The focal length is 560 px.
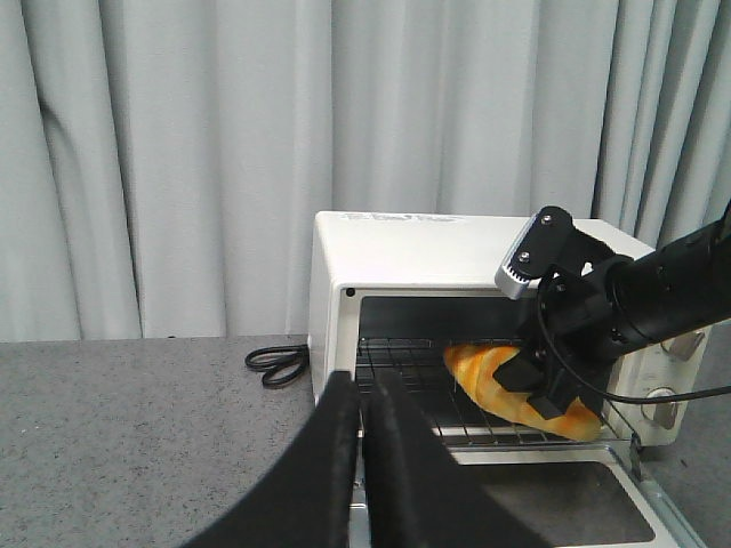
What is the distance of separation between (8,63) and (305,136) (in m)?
0.317

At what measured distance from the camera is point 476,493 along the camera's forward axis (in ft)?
0.234

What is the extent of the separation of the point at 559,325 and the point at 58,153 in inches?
22.42

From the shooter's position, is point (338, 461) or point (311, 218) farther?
point (311, 218)

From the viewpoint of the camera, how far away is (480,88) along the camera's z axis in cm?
69.2

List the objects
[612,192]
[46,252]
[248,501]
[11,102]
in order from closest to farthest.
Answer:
[248,501]
[11,102]
[46,252]
[612,192]

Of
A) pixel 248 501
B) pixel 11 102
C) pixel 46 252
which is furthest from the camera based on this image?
pixel 46 252

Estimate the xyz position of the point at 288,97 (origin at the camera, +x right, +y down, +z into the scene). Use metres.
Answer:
(-0.092, -0.181, 0.665)

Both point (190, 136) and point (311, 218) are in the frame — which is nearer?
point (190, 136)

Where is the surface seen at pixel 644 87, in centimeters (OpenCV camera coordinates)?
(36.1, -21.2, 73.6)

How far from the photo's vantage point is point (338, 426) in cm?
8.7

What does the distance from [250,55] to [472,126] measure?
0.280 metres

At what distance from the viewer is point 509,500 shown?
514 millimetres

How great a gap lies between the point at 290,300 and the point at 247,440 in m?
0.222

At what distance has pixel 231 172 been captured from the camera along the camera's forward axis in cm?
68.7

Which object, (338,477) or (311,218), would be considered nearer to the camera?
(338,477)

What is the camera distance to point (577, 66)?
71.4cm

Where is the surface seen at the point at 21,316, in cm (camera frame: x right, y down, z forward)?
(-42.1, 8.0, 69.3)

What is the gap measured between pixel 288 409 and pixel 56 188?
36.9 cm

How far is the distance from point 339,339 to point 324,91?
1.062 ft

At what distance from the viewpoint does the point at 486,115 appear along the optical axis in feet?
2.314

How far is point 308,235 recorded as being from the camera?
0.719 meters

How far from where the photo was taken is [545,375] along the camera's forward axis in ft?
1.379
